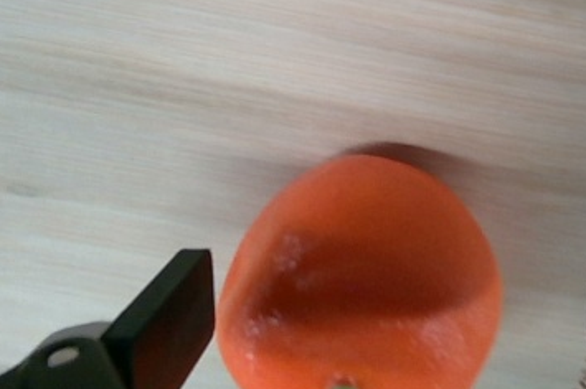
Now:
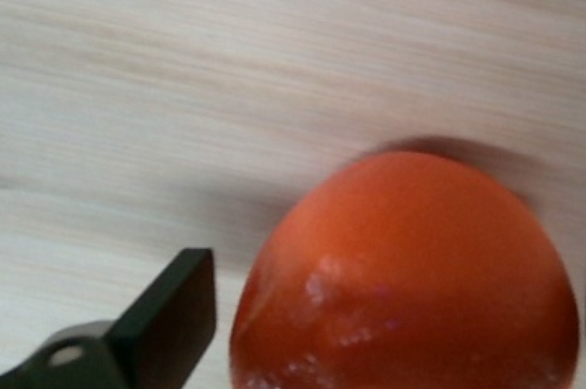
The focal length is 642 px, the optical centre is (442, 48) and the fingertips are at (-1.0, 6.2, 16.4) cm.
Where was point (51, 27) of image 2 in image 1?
[72, 60]
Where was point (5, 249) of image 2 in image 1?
[31, 249]
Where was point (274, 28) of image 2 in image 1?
[252, 57]
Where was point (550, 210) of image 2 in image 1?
[483, 203]
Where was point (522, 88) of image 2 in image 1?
[454, 101]
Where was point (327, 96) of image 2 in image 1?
[296, 111]
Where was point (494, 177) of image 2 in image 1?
[434, 175]
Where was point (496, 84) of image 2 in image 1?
[432, 98]
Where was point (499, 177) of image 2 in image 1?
[438, 175]
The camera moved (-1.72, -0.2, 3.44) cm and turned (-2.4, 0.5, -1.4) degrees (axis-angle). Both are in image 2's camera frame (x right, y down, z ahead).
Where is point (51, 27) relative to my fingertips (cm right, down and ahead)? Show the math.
In image 1: (72, 60)
Lens distortion: small
With the camera's turn undone = (72, 60) rotated by (2.4, -0.5, 1.4) degrees = (64, 24)
Shift in x = 64 - 51 = 13 px
Pixels from centre = 64 - 442 = -378 px
Depth = (focal length * move right - pixels from centre * move ahead) / shift = (642 * (-1.72) - (-378) * 3.44) / 13 = (-1104.24 - (-1300.32)) / 13 = 196.08 / 13 = 15.1 cm
Right of the camera = (x - centre x) * depth / focal length = (51 - 442) * 15.1 / 642 = -9.2 cm
Down from the camera = (y - centre y) * depth / focal length = (27 - 48) * 15.1 / 642 = -0.5 cm
Offset = (right, down, depth) - fingertips = (-9.2, -0.5, 15.1) - (-1.0, 6.2, 16.4) = (-8.2, -6.7, -1.3) cm
If I closed now, would that point be between the fingertips? no
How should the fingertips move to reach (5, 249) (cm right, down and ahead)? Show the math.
In image 1: (31, 249)
Lens distortion: small
With the camera's turn undone = (31, 249) rotated by (2.4, -0.5, 1.4) degrees = (24, 211)
Shift in y = 211 - 249 = -38 px
Pixels from centre = 211 - 48 = 163 px
Depth = (focal length * move down - pixels from centre * move ahead) / shift = (642 * (-0.2) - 163 * 3.44) / (-38) = (-128.4 - 560.72) / (-38) = -689.12 / (-38) = 18.1 cm
Right of the camera: about -12.5 cm
Down from the camera: about 5.8 cm
Offset = (right, down, depth) - fingertips = (-12.5, 5.8, 18.1) - (-1.0, 6.2, 16.4) = (-11.5, -0.4, 1.7) cm
If I closed now, would that point be between the fingertips? no
